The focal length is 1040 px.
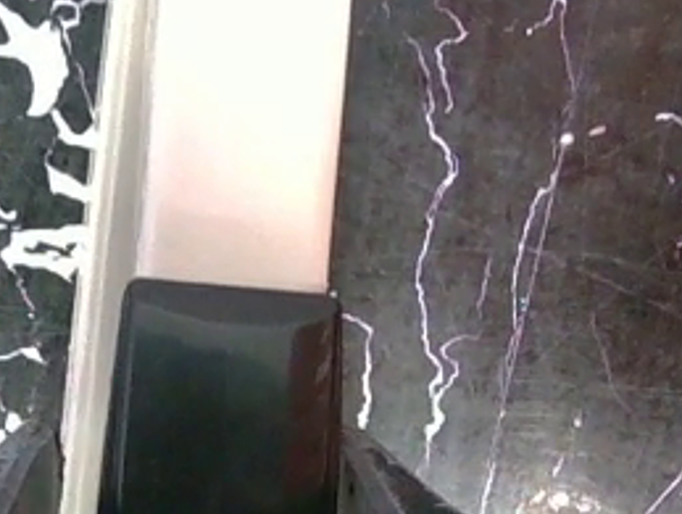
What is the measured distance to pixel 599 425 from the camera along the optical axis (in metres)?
0.185

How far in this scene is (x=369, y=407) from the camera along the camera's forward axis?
175mm

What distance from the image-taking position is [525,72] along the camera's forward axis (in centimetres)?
17.8

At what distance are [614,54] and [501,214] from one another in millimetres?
33

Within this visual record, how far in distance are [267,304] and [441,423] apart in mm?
61

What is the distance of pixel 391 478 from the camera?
12.1 cm

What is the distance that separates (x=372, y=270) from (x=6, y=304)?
6.0 cm

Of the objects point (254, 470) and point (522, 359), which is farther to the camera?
point (522, 359)

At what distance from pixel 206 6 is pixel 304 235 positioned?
0.032m

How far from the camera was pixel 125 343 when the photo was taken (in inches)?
4.76

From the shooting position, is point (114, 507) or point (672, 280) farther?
point (672, 280)

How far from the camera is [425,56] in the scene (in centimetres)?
17.4

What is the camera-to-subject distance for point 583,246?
0.182m

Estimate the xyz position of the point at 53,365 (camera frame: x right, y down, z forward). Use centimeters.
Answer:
(-4.6, 1.7, 16.2)

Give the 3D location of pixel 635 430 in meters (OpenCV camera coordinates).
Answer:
(0.051, 0.031, 0.186)

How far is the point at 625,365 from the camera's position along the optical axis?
0.607 ft

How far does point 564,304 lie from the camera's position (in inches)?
7.16

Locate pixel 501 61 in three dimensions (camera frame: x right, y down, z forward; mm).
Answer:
(26, -32, 177)

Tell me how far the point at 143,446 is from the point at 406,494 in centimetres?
3.1

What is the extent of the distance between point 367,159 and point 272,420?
0.061 meters
